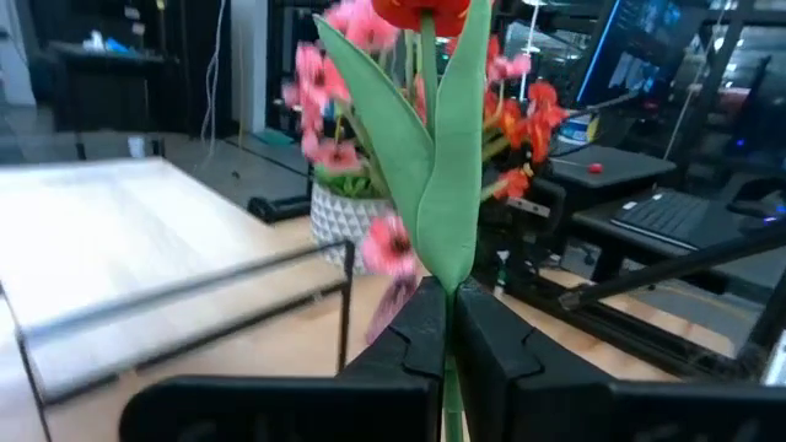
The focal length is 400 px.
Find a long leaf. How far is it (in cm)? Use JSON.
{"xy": [402, 141], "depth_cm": 10.5}
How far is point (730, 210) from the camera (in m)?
0.953
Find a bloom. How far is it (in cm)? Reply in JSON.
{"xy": [386, 247], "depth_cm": 18.4}
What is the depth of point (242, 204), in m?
2.925
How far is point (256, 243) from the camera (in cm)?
37.6
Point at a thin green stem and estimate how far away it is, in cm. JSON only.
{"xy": [426, 20], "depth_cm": 11.6}
